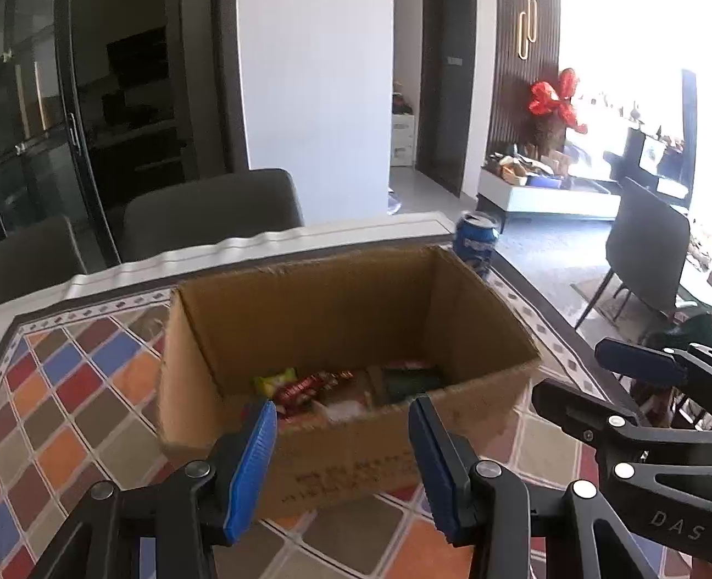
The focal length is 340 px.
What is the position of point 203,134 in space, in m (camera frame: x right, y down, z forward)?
(-0.664, -0.702, 1.284)

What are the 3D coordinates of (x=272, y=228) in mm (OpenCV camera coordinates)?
(-166, -124, 658)

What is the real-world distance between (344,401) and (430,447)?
245 millimetres

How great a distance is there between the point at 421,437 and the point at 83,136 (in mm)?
1635

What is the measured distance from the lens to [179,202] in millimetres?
592

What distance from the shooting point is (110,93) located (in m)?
2.256

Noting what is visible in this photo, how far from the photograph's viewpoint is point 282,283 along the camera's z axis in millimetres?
266

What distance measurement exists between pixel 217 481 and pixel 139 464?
0.944 ft

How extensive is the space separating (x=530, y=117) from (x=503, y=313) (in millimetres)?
2697

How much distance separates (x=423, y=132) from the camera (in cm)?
324.9

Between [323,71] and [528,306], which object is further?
[323,71]

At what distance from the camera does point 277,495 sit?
0.622 feet

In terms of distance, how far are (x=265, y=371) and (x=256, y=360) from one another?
17mm

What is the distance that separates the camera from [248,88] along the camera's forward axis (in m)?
1.049

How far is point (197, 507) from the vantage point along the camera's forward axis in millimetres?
58

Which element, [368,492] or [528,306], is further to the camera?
[528,306]

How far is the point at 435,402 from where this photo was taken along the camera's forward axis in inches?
6.49

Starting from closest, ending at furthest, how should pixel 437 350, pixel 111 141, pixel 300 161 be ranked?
pixel 437 350
pixel 300 161
pixel 111 141

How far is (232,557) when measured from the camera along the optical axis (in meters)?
0.196

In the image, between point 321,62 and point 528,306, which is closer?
point 528,306

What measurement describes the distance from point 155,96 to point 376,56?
2.601 metres

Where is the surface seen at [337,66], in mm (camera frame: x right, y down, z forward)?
(-63, -864, 1102)

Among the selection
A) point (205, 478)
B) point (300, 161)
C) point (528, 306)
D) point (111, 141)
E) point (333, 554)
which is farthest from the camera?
point (111, 141)
